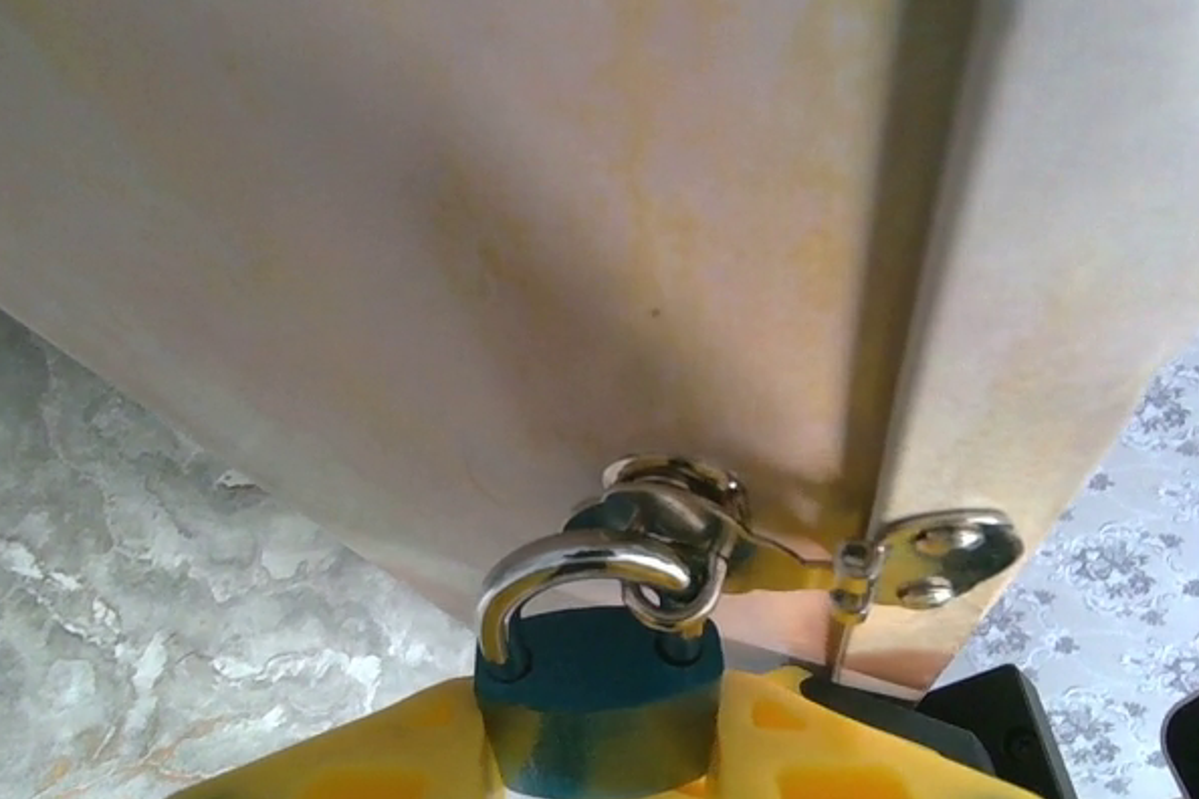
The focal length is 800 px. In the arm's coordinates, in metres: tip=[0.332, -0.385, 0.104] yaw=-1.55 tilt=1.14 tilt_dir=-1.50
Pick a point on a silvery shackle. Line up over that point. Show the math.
Silvery shackle: at (560, 569)
Spot straight below the gripper: (121, 563)
Offset right in the picture ≈ -0.009 m (measured parallel to the ground, though from here the point appears right of the landing spot)
Offset up in the picture ≈ 0.027 m
Picture right, in the arm's axes = (cos(yaw), sin(yaw)) = (cos(-1.55), sin(-1.55)) = (0.021, -1.000)
Picture up, in the arm's axes = (-sin(yaw), cos(yaw)) = (1.000, 0.021)
Move = offset right × picture right + offset up × picture up = -0.009 × (0.021, -1.000) + 0.027 × (1.000, 0.021) = (0.027, 0.010) m
Goal = tip + move = (0.332, -0.385) + (0.027, 0.010) = (0.359, -0.375) m
Length of the move = √(0.027² + 0.010²) = 0.029 m
Lined up before moving (within 0.02 m)? 0.029 ≥ 0.02, so no
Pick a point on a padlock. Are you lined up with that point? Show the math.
Padlock: at (602, 719)
Spot straight below the gripper: (121, 563)
Offset right in the picture ≈ -0.009 m (measured parallel to the ground, though from here the point appears right of the landing spot)
Offset up in the picture ≈ 0.011 m (measured parallel to the ground, though from here the point appears below the landing spot)
Picture right, in the arm's axes = (cos(yaw), sin(yaw)) = (cos(-1.55), sin(-1.55)) = (0.021, -1.000)
Picture up, in the arm's axes = (-sin(yaw), cos(yaw)) = (1.000, 0.021)
Move = offset right × picture right + offset up × picture up = -0.009 × (0.021, -1.000) + 0.011 × (1.000, 0.021) = (0.011, 0.009) m
Goal = tip + move = (0.332, -0.385) + (0.011, 0.009) = (0.343, -0.376) m
Length of the move = √(0.011² + 0.009²) = 0.014 m
Lined up (within 0.02 m)? 0.014 < 0.02, so yes
